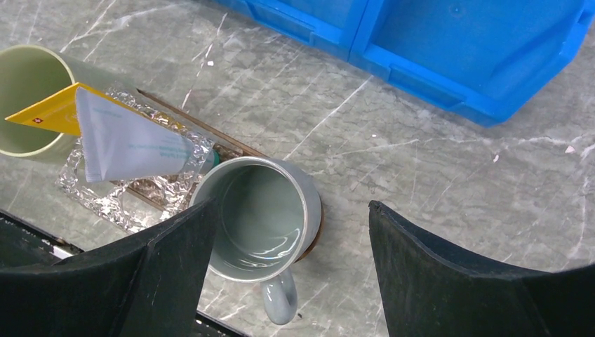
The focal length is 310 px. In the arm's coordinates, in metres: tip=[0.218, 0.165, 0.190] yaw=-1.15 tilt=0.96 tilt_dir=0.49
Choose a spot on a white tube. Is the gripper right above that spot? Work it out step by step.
White tube: pixel (132, 150)
Where the gripper would land: (305, 201)
Gap right in the picture ≈ -0.098 m
Gap up in the picture ≈ 0.031 m
Picture right, in the arm's axes = (cos(yaw), sin(yaw)) = (cos(-1.15), sin(-1.15)) = (0.408, -0.913)
Picture up, in the arm's axes = (-sin(yaw), cos(yaw)) = (0.913, 0.408)
Move = gap right × picture right + gap up × picture up = -0.098 × (0.408, -0.913) + 0.031 × (0.913, 0.408) = (-0.012, 0.102) m
Goal = tip + move = (0.218, 0.165) + (-0.012, 0.102) = (0.206, 0.267) m
Distance to move = √((-0.012)² + 0.102²) = 0.103 m
Lined up (within 0.02 m)? 0.103 ≥ 0.02, so no
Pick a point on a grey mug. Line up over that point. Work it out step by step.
Grey mug: pixel (265, 192)
Where the gripper would land: (305, 201)
Gap right in the picture ≈ -0.047 m
Gap up in the picture ≈ 0.007 m
Picture right, in the arm's axes = (cos(yaw), sin(yaw)) = (cos(-1.15), sin(-1.15)) = (0.408, -0.913)
Picture up, in the arm's axes = (-sin(yaw), cos(yaw)) = (0.913, 0.408)
Move = gap right × picture right + gap up × picture up = -0.047 × (0.408, -0.913) + 0.007 × (0.913, 0.408) = (-0.013, 0.046) m
Goal = tip + move = (0.218, 0.165) + (-0.013, 0.046) = (0.205, 0.211) m
Distance to move = √((-0.013)² + 0.046²) = 0.048 m
Lined up before the move (within 0.02 m)? 0.048 ≥ 0.02, so no
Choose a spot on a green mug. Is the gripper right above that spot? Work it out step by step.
Green mug: pixel (38, 70)
Where the gripper would land: (305, 201)
Gap right in the picture ≈ -0.239 m
Gap up in the picture ≈ 0.113 m
Picture right, in the arm's axes = (cos(yaw), sin(yaw)) = (cos(-1.15), sin(-1.15)) = (0.408, -0.913)
Picture up, in the arm's axes = (-sin(yaw), cos(yaw)) = (0.913, 0.408)
Move = gap right × picture right + gap up × picture up = -0.239 × (0.408, -0.913) + 0.113 × (0.913, 0.408) = (0.006, 0.264) m
Goal = tip + move = (0.218, 0.165) + (0.006, 0.264) = (0.224, 0.429) m
Distance to move = √(0.006² + 0.264²) = 0.264 m
Lined up (within 0.02 m)? 0.264 ≥ 0.02, so no
